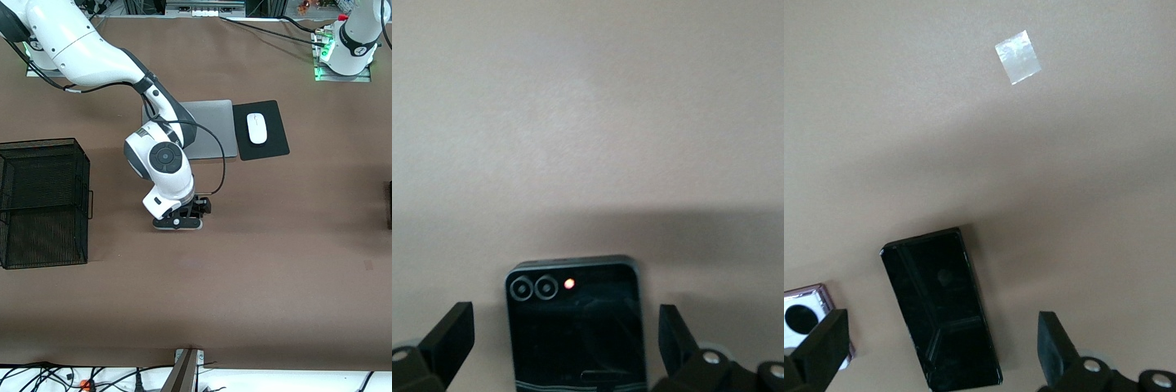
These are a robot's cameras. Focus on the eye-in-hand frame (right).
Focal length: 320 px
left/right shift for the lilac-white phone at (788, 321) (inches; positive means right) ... -6
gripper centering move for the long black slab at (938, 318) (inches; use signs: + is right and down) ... [0, 2]
